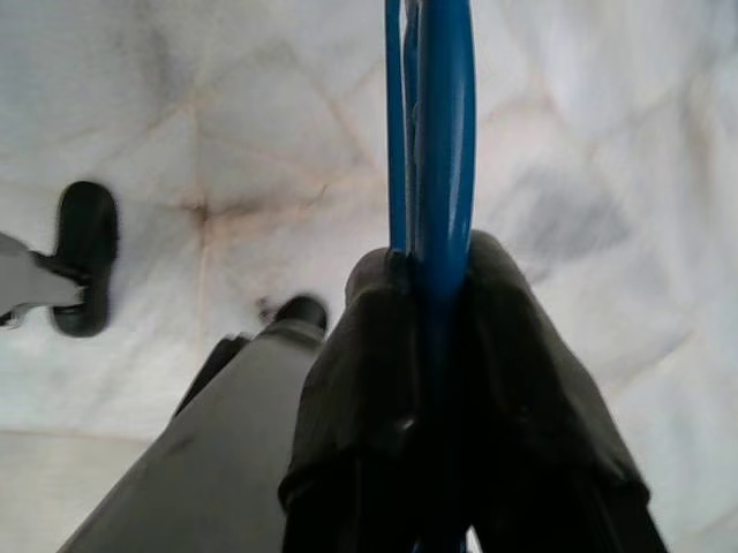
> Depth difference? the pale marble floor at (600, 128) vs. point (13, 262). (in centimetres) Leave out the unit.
19
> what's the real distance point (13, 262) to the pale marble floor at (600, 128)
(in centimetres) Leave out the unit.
73
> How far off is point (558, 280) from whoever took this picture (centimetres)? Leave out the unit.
66
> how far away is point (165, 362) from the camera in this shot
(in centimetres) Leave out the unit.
61
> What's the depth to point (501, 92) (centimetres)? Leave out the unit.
63
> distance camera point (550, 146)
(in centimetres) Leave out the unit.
64
